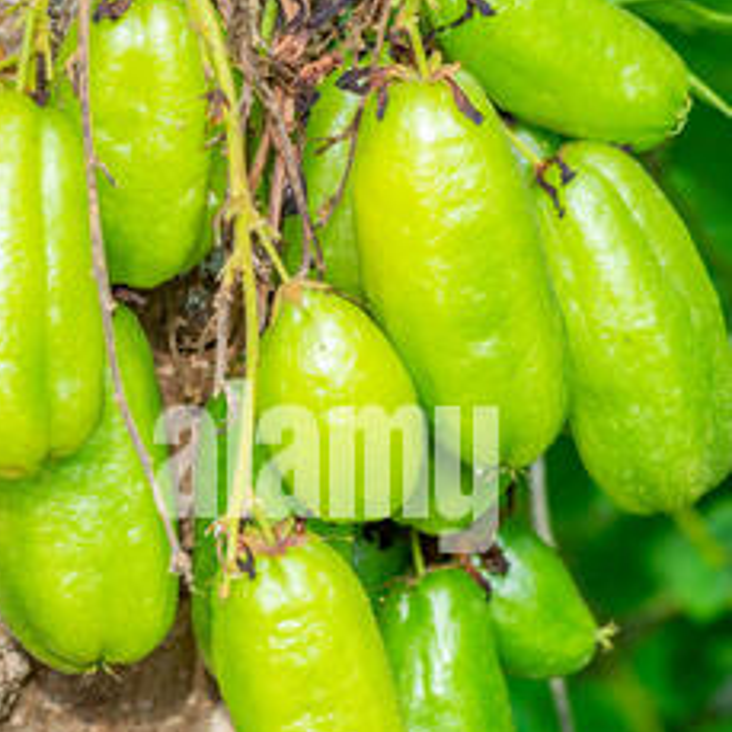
The camera sees the spot at (33, 247) at a depth of 16.2 inches.
The distance from the camera to the green fruit near (458, 266) is 16.6 inches.
Along the camera's viewing axis, the spot at (359, 343) is 16.7 inches out.
The estimated distance from the spot at (20, 327) to the green fruit near (458, 266) is 2.9 inches.
The distance from the camera to the brown twig near (91, 164) comes out to 16.2 inches.
